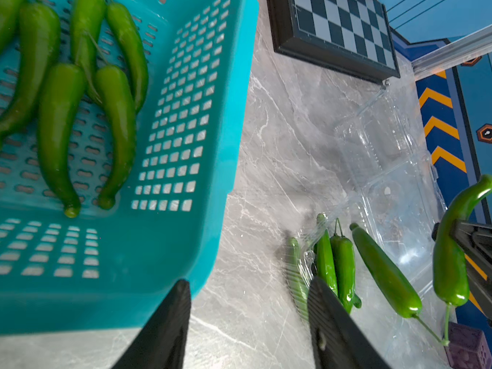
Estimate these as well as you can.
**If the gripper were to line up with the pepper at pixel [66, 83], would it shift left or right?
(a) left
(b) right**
a

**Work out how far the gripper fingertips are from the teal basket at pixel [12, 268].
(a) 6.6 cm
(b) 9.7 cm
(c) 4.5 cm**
b

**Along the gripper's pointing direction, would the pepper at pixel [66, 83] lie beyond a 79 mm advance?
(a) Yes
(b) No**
a

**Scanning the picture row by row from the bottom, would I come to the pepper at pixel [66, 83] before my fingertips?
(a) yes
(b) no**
b

